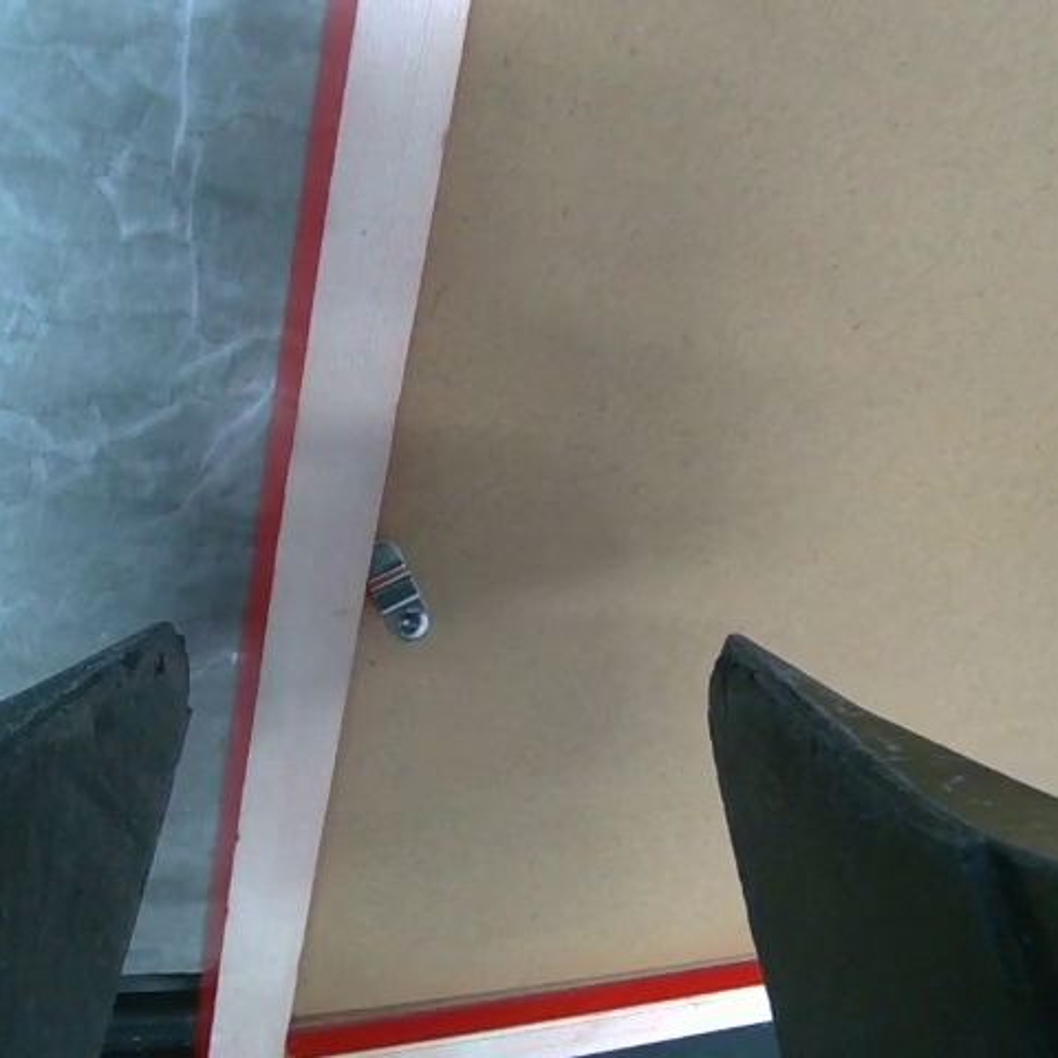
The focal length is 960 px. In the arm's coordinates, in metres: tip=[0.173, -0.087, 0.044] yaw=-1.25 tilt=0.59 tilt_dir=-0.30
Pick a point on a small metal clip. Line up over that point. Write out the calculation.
Small metal clip: at (395, 594)
Where the gripper would land: (397, 572)
Offset right in the picture: about 0.002 m
Offset up in the picture: about -0.008 m
Picture right, in the arm's axes = (cos(yaw), sin(yaw)) = (cos(-1.25), sin(-1.25)) = (0.315, -0.949)
Picture up, in the arm's axes = (-sin(yaw), cos(yaw)) = (0.949, 0.315)
Move = offset right * picture right + offset up * picture up = 0.002 * (0.315, -0.949) + (-0.008) * (0.949, 0.315) = (-0.007, -0.004) m
New position = tip + move = (0.173, -0.087) + (-0.007, -0.004) = (0.166, -0.091) m
Length of the move = sqrt((-0.007)^2 + (-0.004)^2) = 0.008 m
Lined up before moving (within 0.02 m)? 0.008 < 0.02, so yes
